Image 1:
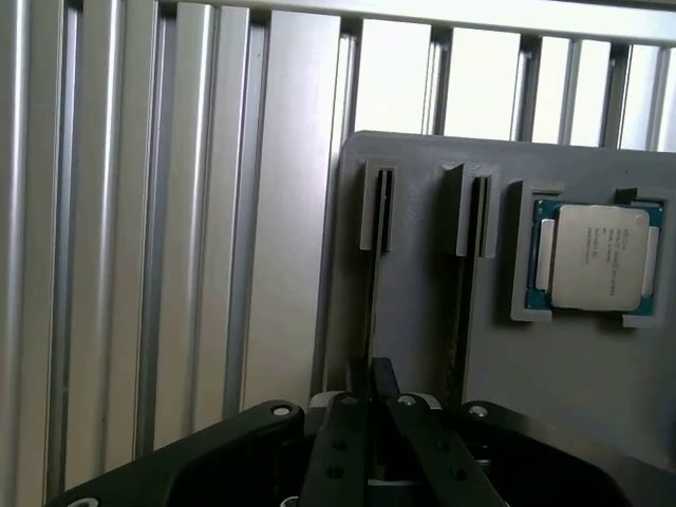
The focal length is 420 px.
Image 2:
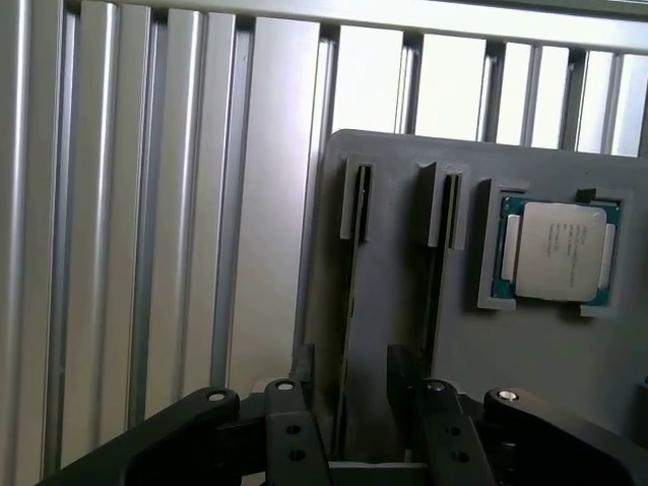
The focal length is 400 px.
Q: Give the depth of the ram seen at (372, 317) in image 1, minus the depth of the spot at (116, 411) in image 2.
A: -1.1 inches
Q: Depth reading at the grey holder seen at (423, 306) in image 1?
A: approx. 7.2 inches
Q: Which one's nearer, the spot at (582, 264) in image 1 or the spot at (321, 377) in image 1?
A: the spot at (582, 264) in image 1
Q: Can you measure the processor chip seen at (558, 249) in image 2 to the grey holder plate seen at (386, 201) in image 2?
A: approx. 3.1 inches
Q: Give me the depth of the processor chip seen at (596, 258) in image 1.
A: approx. 6.6 inches
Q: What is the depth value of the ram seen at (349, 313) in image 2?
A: approx. 6.5 inches
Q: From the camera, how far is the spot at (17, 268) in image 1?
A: approx. 7.5 inches
